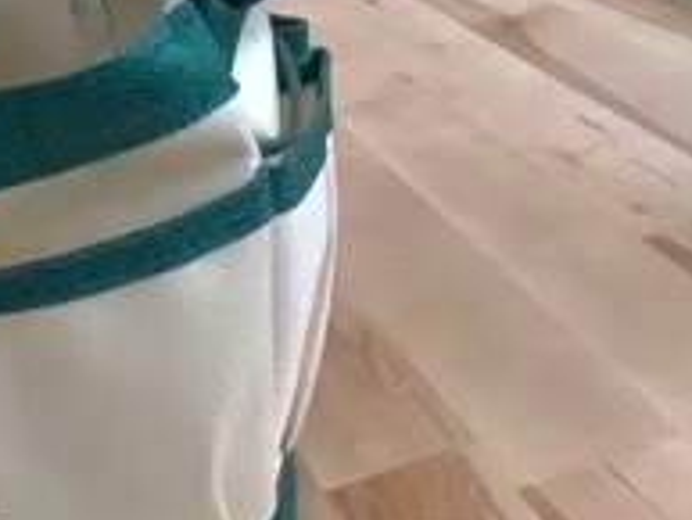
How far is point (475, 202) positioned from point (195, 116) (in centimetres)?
24.7

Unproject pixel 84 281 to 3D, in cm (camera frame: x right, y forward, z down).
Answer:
(-5.0, 21.8, 0.4)

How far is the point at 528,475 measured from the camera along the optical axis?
314 mm

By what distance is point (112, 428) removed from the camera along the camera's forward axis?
0.772 feet

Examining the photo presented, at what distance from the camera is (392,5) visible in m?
0.644

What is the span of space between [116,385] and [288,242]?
44 mm

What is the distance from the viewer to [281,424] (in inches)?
9.98

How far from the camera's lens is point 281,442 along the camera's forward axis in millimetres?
260

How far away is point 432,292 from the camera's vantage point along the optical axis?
1.307 ft

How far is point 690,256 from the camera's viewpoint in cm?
39.6

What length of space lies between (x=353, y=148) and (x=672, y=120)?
120 millimetres

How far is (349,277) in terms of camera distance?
1.352 feet

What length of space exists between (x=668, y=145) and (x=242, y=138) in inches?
11.10

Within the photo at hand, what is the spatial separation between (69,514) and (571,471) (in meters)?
0.133

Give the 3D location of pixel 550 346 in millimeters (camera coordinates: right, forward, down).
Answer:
(58, 364, 26)

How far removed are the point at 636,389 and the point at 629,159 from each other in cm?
14.0

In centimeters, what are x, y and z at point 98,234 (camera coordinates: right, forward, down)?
(-4.6, 21.6, -0.5)

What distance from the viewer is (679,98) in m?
0.499
